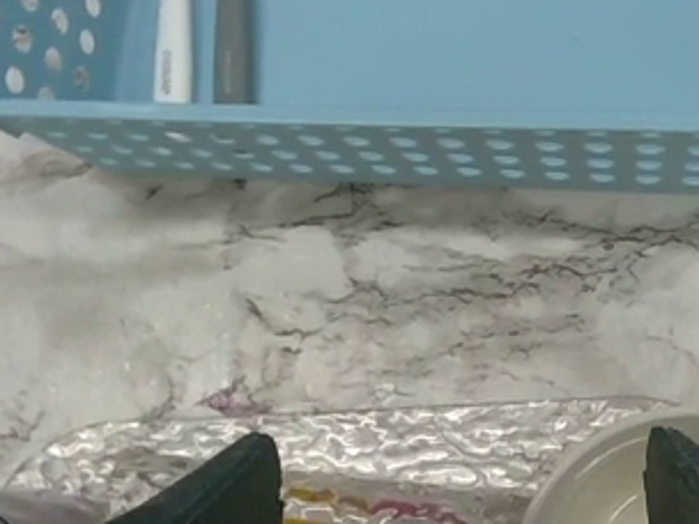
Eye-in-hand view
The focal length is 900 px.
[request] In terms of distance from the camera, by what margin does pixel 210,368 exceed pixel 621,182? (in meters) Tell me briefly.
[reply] Depth difference is 0.04 metres.
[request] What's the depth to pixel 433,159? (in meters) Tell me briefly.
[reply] Estimated at 0.29 metres.
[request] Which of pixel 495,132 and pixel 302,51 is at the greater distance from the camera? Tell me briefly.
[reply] Pixel 302,51.
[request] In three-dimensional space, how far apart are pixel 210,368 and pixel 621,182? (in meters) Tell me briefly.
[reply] It's about 0.16 metres.
